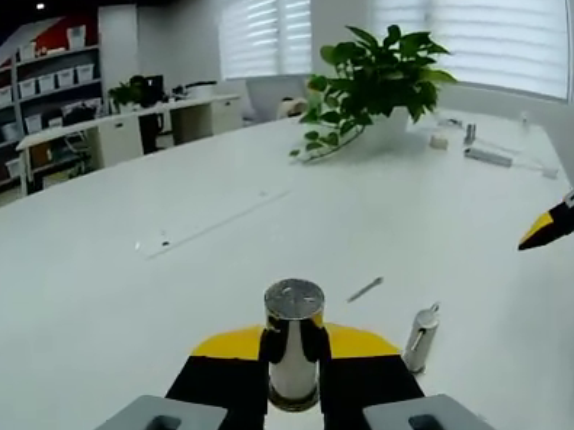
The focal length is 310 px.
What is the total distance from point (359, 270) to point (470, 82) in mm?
2242

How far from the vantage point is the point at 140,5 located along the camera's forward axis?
4.00 meters

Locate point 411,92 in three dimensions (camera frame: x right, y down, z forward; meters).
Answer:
(0.330, -0.318, 0.718)

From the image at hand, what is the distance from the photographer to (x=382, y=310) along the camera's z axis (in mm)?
299

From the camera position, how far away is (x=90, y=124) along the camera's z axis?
2.29 m

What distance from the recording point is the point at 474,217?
1.490ft

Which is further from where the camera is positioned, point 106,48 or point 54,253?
point 106,48

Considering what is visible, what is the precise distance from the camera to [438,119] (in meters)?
1.29

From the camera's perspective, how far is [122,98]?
2.71 meters

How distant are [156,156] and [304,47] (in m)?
2.50

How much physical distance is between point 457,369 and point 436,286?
4.63 inches

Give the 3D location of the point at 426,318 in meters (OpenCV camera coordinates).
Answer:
(0.101, 0.077, 0.200)

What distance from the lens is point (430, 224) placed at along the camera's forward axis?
44.6 centimetres

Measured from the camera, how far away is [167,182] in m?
0.69

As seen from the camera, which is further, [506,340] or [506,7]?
[506,7]

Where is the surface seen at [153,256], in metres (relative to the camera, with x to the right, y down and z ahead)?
(-0.189, 0.061, 0.407)

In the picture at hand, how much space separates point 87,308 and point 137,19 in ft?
18.37

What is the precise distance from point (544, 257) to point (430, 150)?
55.9 centimetres

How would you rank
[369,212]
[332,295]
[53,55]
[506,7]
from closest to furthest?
1. [332,295]
2. [369,212]
3. [506,7]
4. [53,55]

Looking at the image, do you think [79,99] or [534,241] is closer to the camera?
[534,241]

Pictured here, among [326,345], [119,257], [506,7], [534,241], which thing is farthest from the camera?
[506,7]

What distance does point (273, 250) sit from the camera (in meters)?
0.41

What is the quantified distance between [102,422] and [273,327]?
21.7 cm
